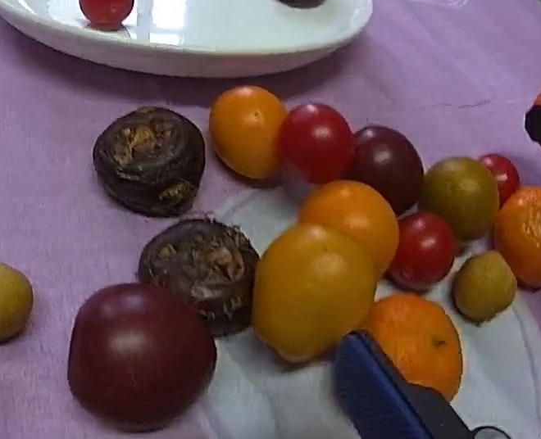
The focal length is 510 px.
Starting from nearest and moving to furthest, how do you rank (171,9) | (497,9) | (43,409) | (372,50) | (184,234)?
(43,409) → (184,234) → (171,9) → (372,50) → (497,9)

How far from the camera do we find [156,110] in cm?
19.6

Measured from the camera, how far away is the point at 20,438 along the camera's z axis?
12.3 centimetres

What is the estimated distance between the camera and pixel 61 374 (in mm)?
140

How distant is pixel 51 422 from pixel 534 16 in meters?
0.568

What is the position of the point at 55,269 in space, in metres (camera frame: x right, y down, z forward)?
(-0.074, 0.018, 0.163)

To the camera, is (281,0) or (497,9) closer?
(281,0)

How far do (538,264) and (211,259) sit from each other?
0.147 m

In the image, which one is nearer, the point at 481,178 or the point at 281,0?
the point at 481,178

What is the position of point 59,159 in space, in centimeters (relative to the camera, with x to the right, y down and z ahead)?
(-8.7, -2.5, 19.5)

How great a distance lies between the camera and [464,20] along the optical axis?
40.2cm

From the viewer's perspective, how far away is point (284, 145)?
0.611 ft

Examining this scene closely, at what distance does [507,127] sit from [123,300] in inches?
11.04

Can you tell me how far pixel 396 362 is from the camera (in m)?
0.140

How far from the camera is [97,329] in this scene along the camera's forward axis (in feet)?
0.390

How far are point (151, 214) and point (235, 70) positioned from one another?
0.271 feet

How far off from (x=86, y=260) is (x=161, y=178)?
4.0 centimetres

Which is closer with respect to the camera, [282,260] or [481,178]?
[282,260]

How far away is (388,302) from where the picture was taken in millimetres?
156

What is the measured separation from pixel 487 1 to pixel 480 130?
245 millimetres

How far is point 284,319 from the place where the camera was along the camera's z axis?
141 mm

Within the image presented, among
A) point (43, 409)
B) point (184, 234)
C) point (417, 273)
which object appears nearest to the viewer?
point (43, 409)

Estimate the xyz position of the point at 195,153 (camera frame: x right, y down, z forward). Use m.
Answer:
(-0.028, -0.025, 0.189)
